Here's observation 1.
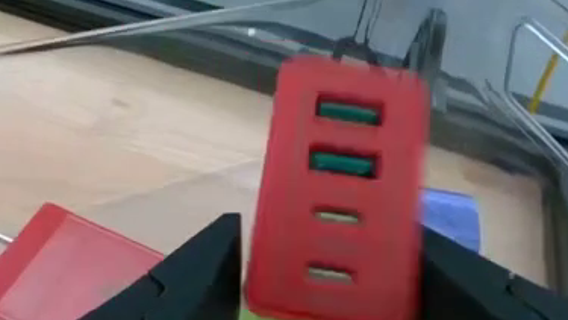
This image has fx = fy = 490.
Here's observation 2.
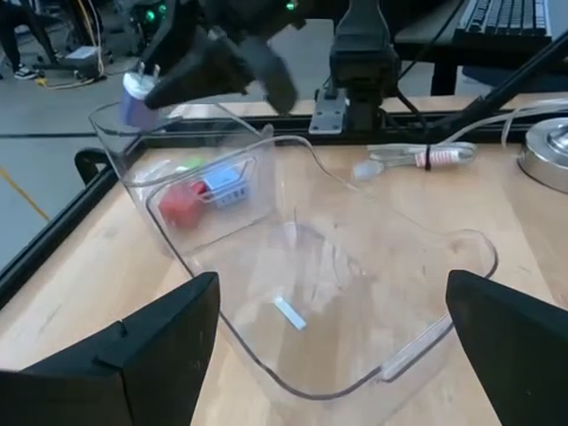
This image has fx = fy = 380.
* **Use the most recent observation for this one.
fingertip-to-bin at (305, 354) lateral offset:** 3 millimetres left
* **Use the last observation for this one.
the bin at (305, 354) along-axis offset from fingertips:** 166 millimetres
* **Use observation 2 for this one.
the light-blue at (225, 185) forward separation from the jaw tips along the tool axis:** 327 millimetres
